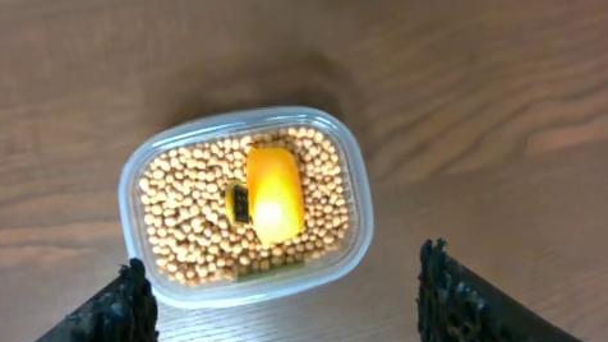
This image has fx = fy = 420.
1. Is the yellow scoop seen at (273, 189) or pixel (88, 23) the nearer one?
yellow scoop seen at (273, 189)
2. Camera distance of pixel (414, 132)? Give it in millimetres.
351
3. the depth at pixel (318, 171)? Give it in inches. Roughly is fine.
12
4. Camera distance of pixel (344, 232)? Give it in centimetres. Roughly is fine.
30
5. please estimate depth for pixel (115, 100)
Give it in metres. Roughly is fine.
0.33
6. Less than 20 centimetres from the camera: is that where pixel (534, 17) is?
nope
